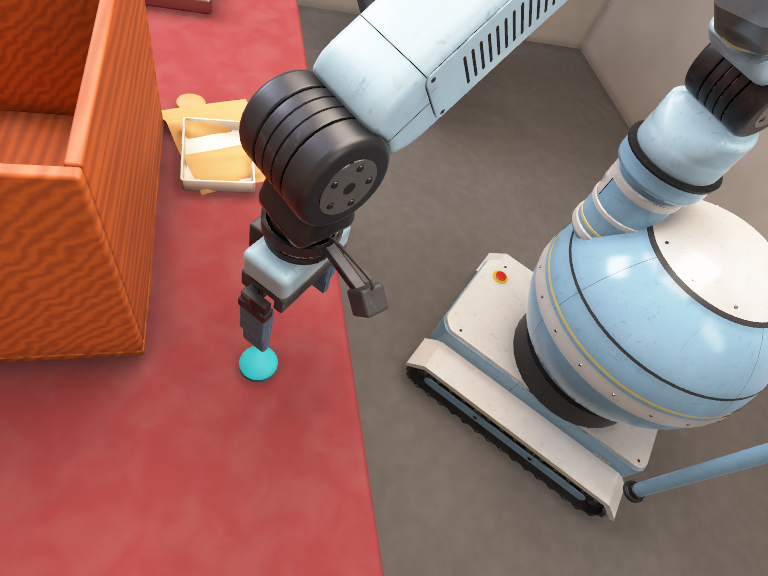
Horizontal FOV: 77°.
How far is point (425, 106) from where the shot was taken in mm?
331

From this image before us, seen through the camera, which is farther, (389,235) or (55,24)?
(389,235)

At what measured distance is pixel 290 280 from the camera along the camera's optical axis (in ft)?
1.329

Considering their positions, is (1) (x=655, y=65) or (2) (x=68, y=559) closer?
(2) (x=68, y=559)

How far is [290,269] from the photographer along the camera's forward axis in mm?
408

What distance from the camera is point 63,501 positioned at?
0.456m

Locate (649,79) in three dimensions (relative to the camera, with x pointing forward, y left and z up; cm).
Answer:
(240.8, -131.7, 103.4)

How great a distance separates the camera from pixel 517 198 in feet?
6.599

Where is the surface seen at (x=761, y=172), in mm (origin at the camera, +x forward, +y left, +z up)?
(1908, -1484, 454)

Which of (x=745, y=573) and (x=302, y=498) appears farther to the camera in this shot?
(x=745, y=573)

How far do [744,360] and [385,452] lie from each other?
84.1cm

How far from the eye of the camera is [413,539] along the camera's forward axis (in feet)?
3.980

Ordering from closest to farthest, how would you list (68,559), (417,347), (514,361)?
(68,559) < (514,361) < (417,347)

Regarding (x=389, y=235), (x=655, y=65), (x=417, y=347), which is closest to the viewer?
(x=417, y=347)

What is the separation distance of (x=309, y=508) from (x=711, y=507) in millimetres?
1501

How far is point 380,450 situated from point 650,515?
816 millimetres

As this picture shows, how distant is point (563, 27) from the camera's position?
2741 millimetres

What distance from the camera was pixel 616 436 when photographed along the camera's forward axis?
1.274m

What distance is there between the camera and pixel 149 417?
51.3cm

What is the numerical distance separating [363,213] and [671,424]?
1.150 meters

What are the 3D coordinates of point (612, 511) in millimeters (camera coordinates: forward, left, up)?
(1258, -592, -579)

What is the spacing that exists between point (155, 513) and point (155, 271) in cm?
28.2

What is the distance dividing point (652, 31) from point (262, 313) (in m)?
2.739
